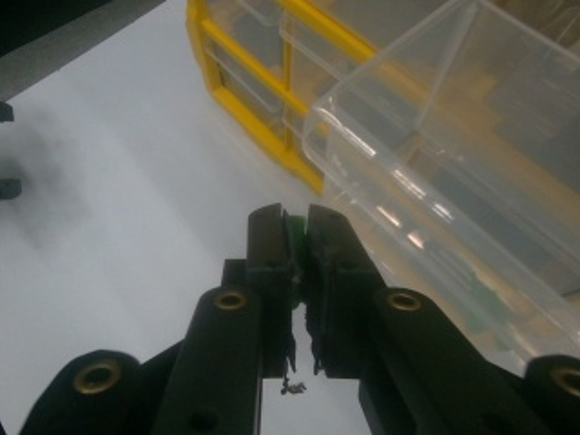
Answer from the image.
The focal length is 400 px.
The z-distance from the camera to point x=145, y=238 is 0.412 m.
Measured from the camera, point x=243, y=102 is 0.443 m away.
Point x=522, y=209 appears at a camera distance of 0.213 m.
